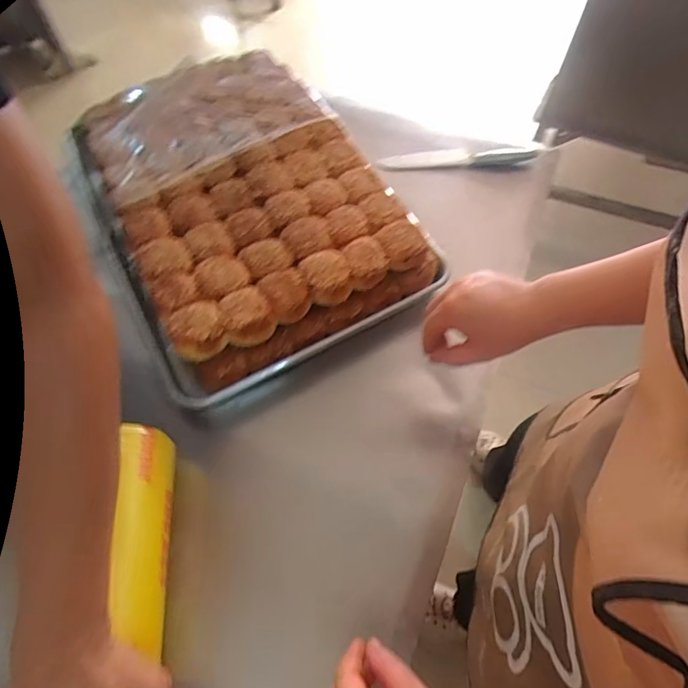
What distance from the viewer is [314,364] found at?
2.133ft

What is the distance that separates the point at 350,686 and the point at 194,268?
47.1cm

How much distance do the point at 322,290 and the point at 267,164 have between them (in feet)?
0.784

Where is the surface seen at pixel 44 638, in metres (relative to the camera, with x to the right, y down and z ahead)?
(-0.211, 0.207, 0.330)

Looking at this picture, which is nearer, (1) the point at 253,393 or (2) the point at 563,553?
(2) the point at 563,553

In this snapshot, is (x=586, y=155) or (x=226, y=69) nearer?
(x=226, y=69)

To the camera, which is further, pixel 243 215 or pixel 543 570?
pixel 243 215

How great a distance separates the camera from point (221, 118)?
72.7 centimetres

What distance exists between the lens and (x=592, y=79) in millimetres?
1229

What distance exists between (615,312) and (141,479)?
0.482 meters

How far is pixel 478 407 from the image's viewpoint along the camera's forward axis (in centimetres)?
58.4

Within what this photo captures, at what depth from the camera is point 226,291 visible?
0.573 meters

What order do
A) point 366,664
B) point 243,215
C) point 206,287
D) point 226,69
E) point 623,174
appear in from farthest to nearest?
point 623,174
point 226,69
point 243,215
point 206,287
point 366,664

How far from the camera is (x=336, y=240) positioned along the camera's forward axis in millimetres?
606

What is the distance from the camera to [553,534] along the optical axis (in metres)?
0.411

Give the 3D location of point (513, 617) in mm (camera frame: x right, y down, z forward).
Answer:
(177, 286, 491)

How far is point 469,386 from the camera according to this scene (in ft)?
1.916

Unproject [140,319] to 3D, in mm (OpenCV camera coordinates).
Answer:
(-278, -33, 640)

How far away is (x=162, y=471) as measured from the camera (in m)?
0.501

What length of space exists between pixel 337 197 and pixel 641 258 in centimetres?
37.6

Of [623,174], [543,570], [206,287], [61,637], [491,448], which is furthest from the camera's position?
[623,174]

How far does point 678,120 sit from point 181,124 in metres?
1.082

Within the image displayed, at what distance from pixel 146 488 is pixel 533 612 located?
1.292ft
